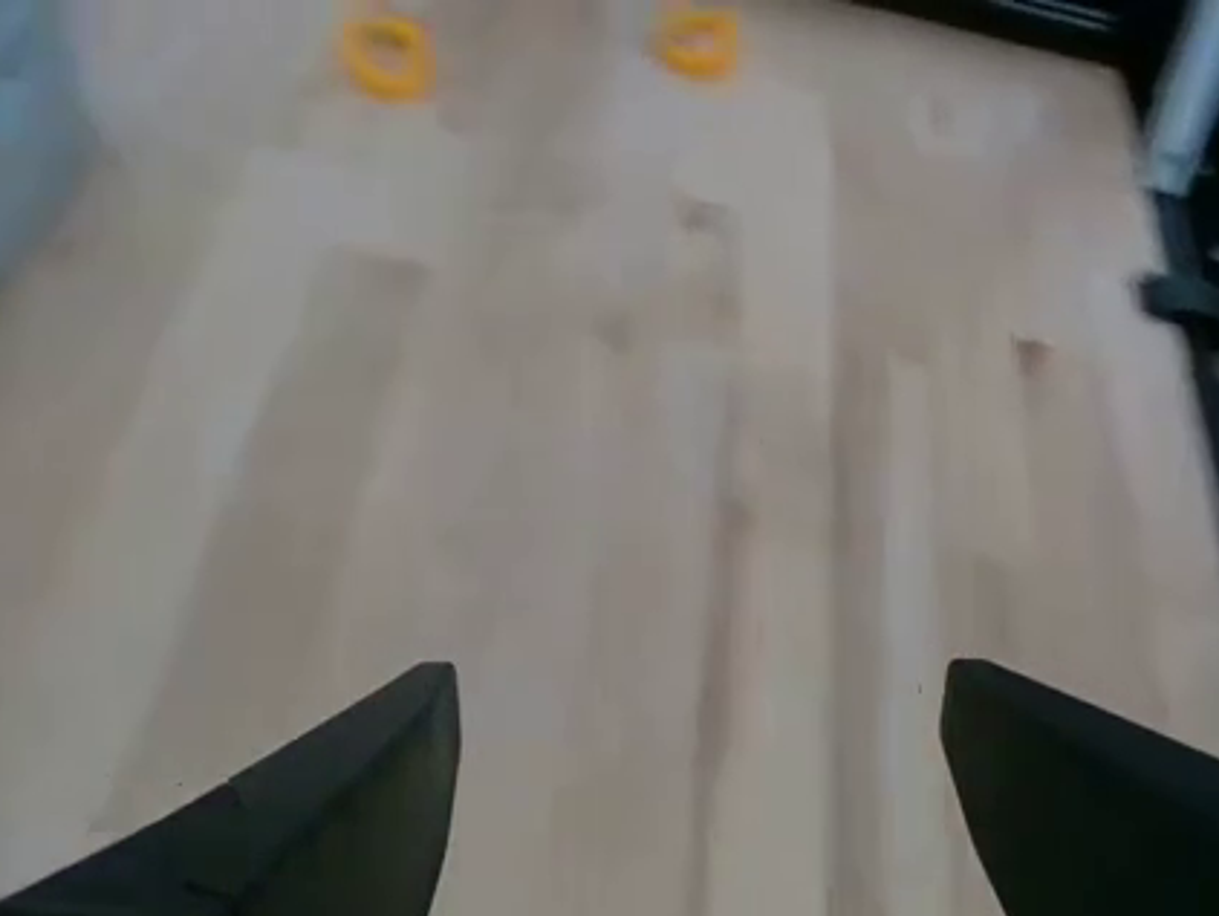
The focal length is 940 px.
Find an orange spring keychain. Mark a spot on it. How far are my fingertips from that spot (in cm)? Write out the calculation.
Where the fingertips would meet: at (692, 694), depth ≈ 11.0 cm
Orange spring keychain: at (388, 59), depth ≈ 47.0 cm
Ahead = object depth - fingertip depth = 47.0 - 11.0 = 36.0 cm
Right of the fingertips ≈ -12.0 cm
Down from the fingertips ≈ -25.7 cm
Total distance = sqrt(ahead^2 + right^2 + down^2) = sqrt(36.0^2 + (-12.0)^2 + (-25.7)^2) = 45.8 cm
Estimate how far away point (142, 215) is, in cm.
40.1
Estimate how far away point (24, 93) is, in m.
0.36
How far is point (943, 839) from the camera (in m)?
0.33
